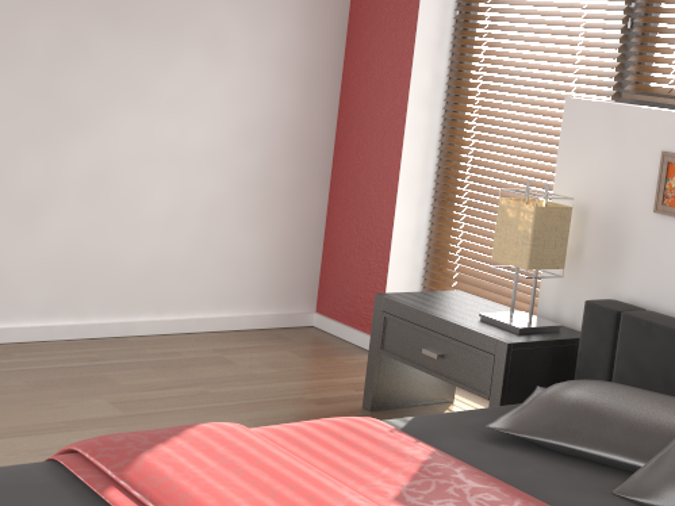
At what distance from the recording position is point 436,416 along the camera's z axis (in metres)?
3.30

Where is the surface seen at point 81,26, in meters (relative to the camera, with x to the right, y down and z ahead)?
(-0.99, -0.88, 4.67)

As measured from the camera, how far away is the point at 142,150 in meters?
4.92

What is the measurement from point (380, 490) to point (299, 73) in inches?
117

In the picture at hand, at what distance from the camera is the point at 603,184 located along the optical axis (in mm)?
3999

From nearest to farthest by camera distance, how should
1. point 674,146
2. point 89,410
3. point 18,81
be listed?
1. point 674,146
2. point 89,410
3. point 18,81

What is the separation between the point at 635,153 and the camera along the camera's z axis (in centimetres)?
389

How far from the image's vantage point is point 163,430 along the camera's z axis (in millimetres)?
2816

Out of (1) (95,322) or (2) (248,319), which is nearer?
(1) (95,322)

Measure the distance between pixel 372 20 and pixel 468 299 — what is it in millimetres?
1488

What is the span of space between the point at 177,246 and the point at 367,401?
1.21 metres

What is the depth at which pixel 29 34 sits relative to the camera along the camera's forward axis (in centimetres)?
456

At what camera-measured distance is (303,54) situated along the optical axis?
527 cm

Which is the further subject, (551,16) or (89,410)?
(551,16)

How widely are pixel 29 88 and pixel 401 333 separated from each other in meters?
1.71

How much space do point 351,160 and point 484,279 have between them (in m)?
0.88

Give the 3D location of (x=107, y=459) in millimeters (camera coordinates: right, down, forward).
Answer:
(-486, 436, 2613)

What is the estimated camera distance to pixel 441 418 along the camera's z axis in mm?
3283

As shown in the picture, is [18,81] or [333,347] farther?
[333,347]

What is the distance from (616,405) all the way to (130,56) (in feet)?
8.49

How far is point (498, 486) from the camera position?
8.85 feet

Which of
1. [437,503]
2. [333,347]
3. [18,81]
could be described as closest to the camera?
[437,503]

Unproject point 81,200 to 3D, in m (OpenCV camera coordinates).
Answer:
(-1.01, -0.21, 4.82)
